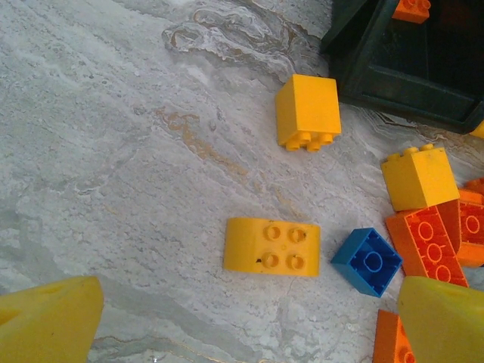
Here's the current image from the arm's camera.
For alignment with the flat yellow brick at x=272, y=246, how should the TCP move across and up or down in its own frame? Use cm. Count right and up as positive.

(1.4, -3.8)

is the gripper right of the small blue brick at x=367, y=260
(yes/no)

no

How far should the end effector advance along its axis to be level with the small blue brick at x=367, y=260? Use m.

0.088

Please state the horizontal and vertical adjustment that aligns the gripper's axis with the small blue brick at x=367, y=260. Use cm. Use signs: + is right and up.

(7.9, -6.1)

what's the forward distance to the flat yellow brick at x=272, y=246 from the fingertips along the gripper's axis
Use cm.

7.4

